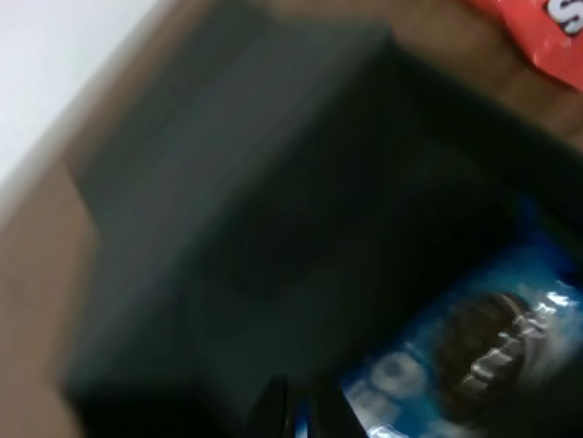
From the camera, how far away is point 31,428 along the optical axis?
1.027 ft

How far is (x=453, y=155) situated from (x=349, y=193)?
0.054 m

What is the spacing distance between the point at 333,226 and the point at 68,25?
0.330 metres

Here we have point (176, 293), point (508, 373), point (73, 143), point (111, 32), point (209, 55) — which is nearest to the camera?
point (508, 373)

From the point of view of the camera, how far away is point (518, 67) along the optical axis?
0.234 m

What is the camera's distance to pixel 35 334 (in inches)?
13.58

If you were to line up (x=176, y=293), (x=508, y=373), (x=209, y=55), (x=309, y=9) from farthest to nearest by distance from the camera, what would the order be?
(x=209, y=55) > (x=309, y=9) > (x=176, y=293) > (x=508, y=373)

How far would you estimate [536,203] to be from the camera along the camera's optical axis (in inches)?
7.78

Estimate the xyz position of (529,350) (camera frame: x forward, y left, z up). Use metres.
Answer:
(0.153, -0.075, -0.042)

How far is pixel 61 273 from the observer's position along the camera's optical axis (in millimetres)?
355

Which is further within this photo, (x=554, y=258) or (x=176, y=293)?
(x=176, y=293)

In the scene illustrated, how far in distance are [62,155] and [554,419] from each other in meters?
0.390

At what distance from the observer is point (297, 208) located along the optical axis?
0.212 meters

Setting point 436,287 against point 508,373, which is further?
point 436,287

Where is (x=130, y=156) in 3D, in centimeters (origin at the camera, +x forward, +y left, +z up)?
(36.1, 11.7, 4.5)

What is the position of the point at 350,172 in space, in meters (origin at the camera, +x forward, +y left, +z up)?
(0.214, -0.026, 0.020)

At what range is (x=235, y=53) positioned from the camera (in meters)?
0.342

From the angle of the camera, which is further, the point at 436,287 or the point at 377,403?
the point at 436,287

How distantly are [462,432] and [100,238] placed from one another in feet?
0.891

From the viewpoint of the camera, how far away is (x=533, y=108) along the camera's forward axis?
8.81 inches

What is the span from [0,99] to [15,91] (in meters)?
0.014

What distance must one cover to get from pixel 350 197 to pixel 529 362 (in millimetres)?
102

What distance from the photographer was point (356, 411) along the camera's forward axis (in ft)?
0.550
